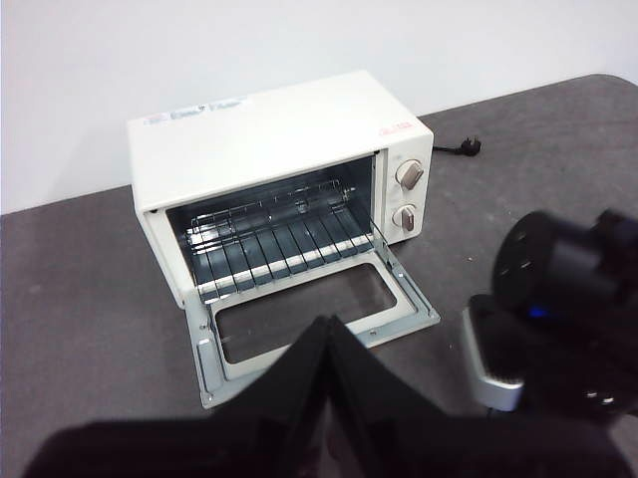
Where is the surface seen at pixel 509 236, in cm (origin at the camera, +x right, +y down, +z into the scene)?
(12.4, -0.2, 30.7)

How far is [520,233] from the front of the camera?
294 mm

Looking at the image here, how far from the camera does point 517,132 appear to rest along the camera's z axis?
0.909 metres

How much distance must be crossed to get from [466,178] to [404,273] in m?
0.297

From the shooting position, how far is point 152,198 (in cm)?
48.8

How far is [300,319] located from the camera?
615 mm

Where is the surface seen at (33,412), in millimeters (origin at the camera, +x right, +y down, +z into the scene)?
(-348, 206, 538)

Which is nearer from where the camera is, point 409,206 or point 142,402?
point 142,402

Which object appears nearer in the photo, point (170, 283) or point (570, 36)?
point (170, 283)

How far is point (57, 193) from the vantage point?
0.830m

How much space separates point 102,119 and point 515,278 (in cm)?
73.5

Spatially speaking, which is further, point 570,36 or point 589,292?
point 570,36

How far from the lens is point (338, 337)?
114 mm

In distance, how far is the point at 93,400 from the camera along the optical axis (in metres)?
0.545

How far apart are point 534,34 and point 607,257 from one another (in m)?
0.869

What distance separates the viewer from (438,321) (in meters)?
0.556

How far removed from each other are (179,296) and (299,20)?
0.502 meters

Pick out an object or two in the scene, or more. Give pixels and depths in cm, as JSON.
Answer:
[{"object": "cream oven", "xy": [270, 130], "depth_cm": 57.4}]
